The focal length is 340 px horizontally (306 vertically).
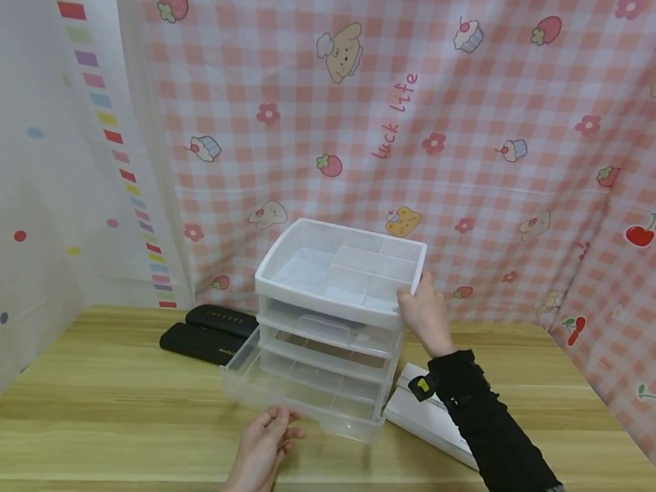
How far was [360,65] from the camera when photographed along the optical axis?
482 millimetres

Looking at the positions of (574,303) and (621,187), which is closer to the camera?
(621,187)

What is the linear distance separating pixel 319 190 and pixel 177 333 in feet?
1.303

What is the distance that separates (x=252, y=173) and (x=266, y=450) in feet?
1.370

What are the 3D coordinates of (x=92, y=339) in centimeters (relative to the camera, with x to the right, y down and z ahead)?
(-43.7, 19.4, 66.4)

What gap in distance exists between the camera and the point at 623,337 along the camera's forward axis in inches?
21.95

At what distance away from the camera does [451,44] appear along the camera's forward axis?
0.467 m

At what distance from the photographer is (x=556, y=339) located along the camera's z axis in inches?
28.45

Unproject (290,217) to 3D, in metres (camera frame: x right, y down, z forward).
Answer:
(-0.067, -0.058, 0.632)

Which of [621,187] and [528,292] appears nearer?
[621,187]

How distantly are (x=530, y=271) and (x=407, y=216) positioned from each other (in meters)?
0.300

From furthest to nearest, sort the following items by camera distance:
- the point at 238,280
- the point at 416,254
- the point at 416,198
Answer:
the point at 238,280 → the point at 416,198 → the point at 416,254

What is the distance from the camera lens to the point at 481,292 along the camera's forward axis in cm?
70.8

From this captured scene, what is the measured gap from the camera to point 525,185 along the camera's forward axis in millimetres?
574

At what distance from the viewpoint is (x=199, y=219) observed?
0.581 m

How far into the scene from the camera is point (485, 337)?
723 millimetres

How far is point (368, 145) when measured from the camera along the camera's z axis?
550mm

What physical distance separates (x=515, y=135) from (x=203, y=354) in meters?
0.690

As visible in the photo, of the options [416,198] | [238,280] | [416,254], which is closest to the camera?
[416,254]

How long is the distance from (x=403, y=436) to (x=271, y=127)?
1.810ft

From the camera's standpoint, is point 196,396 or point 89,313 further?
point 89,313

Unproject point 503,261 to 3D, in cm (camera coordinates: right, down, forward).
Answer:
(34.9, 3.4, 65.9)

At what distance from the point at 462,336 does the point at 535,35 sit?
2.011 ft
